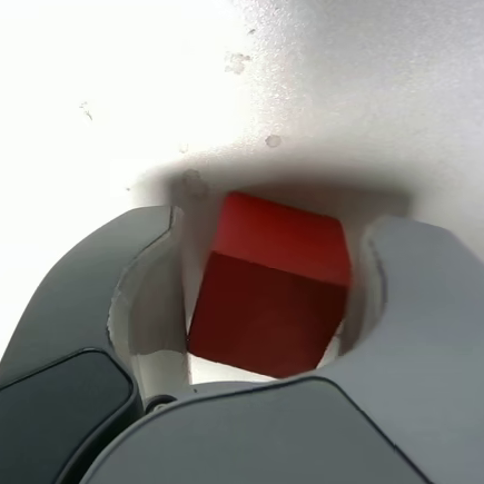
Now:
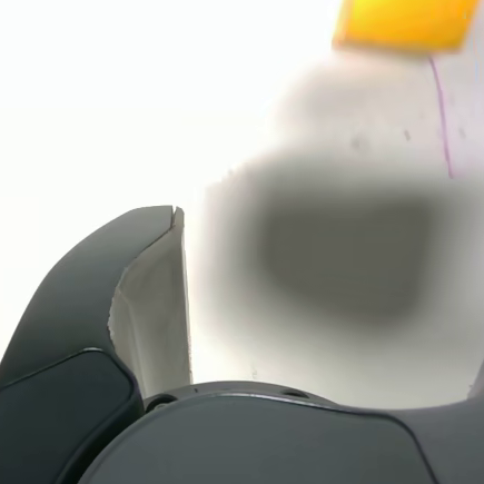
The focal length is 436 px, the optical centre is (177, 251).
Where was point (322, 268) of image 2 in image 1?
out of view
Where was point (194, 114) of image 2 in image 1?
out of view
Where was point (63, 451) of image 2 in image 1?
on the gripper
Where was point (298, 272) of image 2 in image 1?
out of view
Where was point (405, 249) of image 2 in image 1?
out of view
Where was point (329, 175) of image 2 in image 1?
out of view
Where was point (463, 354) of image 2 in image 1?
out of view
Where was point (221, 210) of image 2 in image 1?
out of view
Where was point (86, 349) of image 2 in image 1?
on the gripper
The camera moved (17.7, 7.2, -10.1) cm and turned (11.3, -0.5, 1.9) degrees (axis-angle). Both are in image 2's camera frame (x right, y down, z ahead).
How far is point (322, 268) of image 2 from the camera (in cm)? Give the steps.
Match in image 1: out of view, so can't triangulate
Depth: about 22.8 cm
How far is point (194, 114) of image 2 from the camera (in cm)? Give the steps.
Match in image 1: out of view, so can't triangulate
Depth: about 21.1 cm
